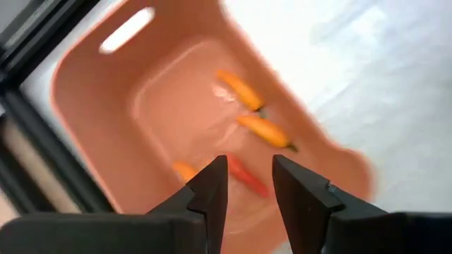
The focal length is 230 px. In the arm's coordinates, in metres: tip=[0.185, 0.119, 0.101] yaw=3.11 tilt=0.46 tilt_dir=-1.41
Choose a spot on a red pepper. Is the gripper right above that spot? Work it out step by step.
Red pepper: pixel (239, 172)
Spot straight below the gripper: (250, 161)
Error right in the picture ≈ -0.010 m
Error up in the picture ≈ -0.010 m
Picture right, in the arm's axes = (cos(yaw), sin(yaw)) = (cos(3.11), sin(3.11)) = (-1.000, 0.032)
Picture up, in the arm's axes = (-sin(yaw), cos(yaw)) = (-0.032, -1.000)
Move = error right * picture right + error up * picture up = -0.010 * (-1.000, 0.032) + (-0.010) * (-0.032, -1.000) = (0.010, 0.010) m
Target = tip + move = (0.185, 0.119) + (0.010, 0.010) = (0.195, 0.129) m
Length of the move = sqrt(0.010^2 + 0.010^2) = 0.014 m
Lined up (within 0.02 m)? 0.014 < 0.02, so yes
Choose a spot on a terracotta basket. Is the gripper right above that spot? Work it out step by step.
Terracotta basket: pixel (146, 108)
Spot straight below the gripper: (250, 161)
Error right in the picture ≈ -0.104 m
Error up in the picture ≈ 0.054 m
Picture right, in the arm's axes = (cos(yaw), sin(yaw)) = (cos(3.11), sin(3.11)) = (-1.000, 0.032)
Picture up, in the arm's axes = (-sin(yaw), cos(yaw)) = (-0.032, -1.000)
Move = error right * picture right + error up * picture up = -0.104 * (-1.000, 0.032) + 0.054 * (-0.032, -1.000) = (0.102, -0.057) m
Target = tip + move = (0.185, 0.119) + (0.102, -0.057) = (0.287, 0.062) m
Length of the move = sqrt(0.102^2 + (-0.057)^2) = 0.117 m
Lined up (within 0.02 m)? 0.117 >= 0.02, so no
